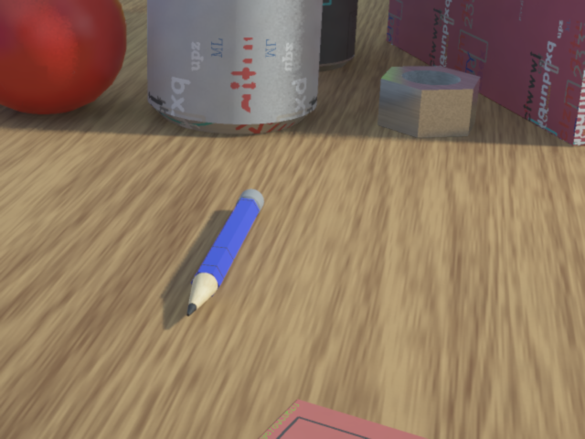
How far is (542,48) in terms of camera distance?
0.47 meters

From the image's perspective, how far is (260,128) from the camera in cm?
44.6

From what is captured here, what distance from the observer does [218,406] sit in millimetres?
254

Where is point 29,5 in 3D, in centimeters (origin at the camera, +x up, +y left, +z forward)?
(8.2, 10.0, 42.3)

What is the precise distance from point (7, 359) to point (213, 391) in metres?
0.05

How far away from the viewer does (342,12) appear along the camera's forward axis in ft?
1.77

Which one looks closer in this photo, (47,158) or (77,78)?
(47,158)

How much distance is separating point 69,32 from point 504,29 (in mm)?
194

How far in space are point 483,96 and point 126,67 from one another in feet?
0.57

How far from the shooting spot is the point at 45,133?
43.7cm

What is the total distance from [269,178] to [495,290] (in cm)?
11.0

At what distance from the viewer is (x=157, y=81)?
44.9 centimetres

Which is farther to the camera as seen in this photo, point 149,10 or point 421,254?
point 149,10

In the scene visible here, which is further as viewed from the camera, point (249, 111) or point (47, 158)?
point (249, 111)

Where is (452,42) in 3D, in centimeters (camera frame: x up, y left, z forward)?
(8.7, -7.9, 54.4)

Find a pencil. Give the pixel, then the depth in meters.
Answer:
(225, 249), 0.319 meters

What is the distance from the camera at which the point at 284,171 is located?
0.41 metres

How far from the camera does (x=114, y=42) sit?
444mm
